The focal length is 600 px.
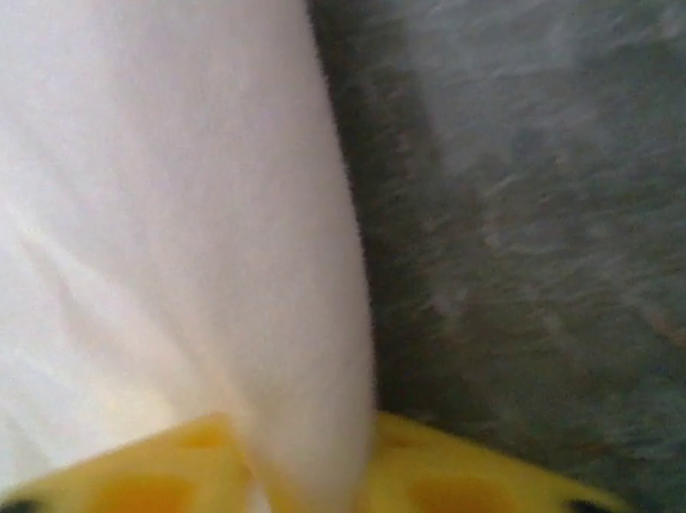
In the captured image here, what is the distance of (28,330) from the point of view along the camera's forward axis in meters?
0.115

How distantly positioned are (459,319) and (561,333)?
13mm

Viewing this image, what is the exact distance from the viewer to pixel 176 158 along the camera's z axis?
82mm

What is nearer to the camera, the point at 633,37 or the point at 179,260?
the point at 633,37

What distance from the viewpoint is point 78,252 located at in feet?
0.337

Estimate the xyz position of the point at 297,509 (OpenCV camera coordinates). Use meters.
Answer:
(-0.006, 0.032, 0.079)

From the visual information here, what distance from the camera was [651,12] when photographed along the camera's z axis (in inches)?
2.42

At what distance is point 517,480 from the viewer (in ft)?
0.236

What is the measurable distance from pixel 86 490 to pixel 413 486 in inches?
1.48

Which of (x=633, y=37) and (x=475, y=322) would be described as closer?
(x=633, y=37)

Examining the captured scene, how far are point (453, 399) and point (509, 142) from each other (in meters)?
0.039

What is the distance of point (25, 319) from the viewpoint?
11.5 cm

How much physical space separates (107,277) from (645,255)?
8.1cm

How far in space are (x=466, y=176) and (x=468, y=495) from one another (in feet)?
0.128

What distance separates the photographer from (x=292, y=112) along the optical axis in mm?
76

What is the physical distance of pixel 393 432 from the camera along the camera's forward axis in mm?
84

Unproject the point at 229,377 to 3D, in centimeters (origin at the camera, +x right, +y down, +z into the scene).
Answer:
(-1.6, 1.7, 8.2)

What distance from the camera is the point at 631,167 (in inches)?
2.67

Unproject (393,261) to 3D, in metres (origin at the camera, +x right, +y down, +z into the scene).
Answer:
(0.007, 0.001, 0.086)

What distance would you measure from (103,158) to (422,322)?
0.056m

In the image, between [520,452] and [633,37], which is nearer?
[633,37]
